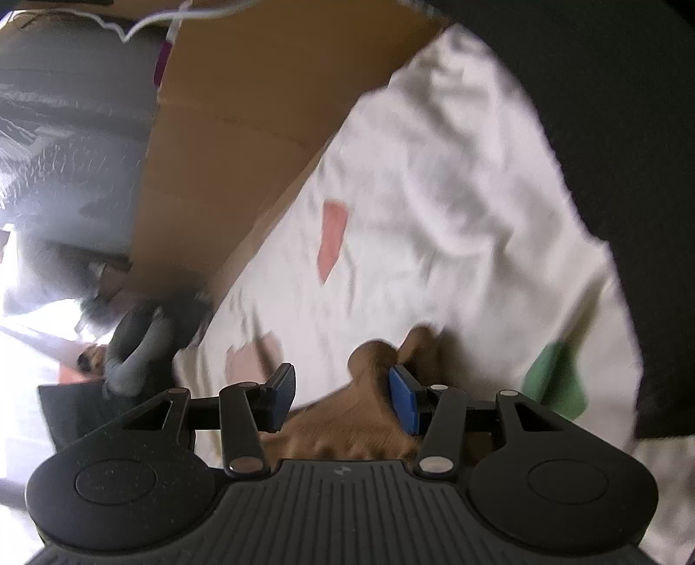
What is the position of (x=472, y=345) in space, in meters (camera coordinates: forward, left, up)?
(0.161, -0.066, -0.026)

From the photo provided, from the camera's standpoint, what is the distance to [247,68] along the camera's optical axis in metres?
0.25

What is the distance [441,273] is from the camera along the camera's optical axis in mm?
186

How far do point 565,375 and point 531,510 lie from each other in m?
0.10

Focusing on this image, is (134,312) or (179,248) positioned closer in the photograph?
(179,248)

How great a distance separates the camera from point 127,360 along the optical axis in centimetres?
65.1

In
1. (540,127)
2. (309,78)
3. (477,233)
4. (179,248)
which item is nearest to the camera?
(540,127)

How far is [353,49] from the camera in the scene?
0.787 ft

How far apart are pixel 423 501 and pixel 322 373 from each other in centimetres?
23.1

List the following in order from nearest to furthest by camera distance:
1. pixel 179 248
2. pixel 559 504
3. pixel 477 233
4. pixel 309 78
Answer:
1. pixel 559 504
2. pixel 477 233
3. pixel 309 78
4. pixel 179 248

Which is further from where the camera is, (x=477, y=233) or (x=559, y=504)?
(x=477, y=233)

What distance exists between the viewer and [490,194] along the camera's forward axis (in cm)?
16.5

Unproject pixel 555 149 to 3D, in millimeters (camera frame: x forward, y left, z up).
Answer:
(121, -101, 70)

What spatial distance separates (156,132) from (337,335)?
13.24 inches

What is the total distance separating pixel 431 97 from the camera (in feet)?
0.65

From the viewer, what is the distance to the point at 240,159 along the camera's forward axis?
38.7 centimetres

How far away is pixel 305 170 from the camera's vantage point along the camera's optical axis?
0.40 metres

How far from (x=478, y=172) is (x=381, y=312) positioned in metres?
0.11

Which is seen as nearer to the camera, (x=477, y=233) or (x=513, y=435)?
(x=513, y=435)

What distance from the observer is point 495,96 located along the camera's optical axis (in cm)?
15.3

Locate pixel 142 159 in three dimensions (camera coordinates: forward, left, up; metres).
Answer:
(0.418, 0.330, 0.222)

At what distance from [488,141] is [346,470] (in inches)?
7.36

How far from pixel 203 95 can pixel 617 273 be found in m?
0.38
